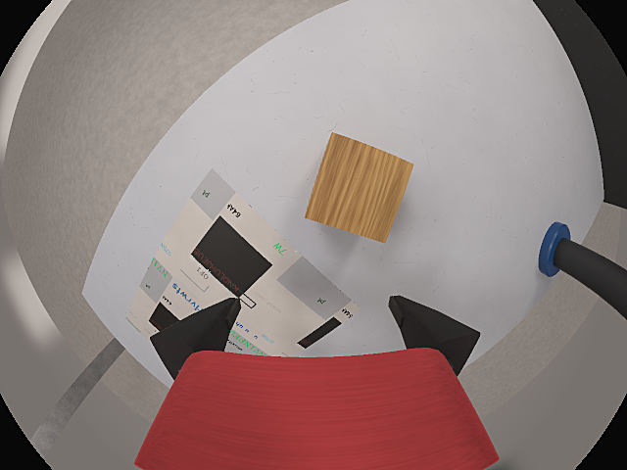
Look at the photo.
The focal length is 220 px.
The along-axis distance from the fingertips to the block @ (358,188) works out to 1.9 centimeters.
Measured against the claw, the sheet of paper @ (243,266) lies left.
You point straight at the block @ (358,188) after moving 2.7 centimeters right and 7.2 centimeters up.
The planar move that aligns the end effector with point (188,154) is 12.3 centimeters left and 10.5 centimeters up.
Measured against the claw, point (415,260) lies right.
